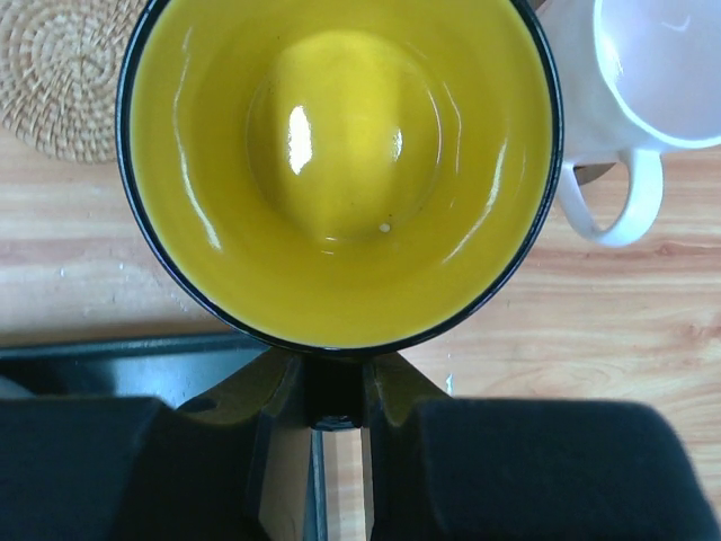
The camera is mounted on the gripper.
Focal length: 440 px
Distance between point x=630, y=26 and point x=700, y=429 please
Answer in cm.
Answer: ~26.5 cm.
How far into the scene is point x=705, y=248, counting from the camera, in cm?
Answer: ~28.2 cm.
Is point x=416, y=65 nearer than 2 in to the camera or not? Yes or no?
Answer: No.
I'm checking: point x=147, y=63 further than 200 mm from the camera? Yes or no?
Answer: No.
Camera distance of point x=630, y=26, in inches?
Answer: ~7.9 in.
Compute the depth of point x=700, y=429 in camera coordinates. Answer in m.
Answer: ~0.296 m.
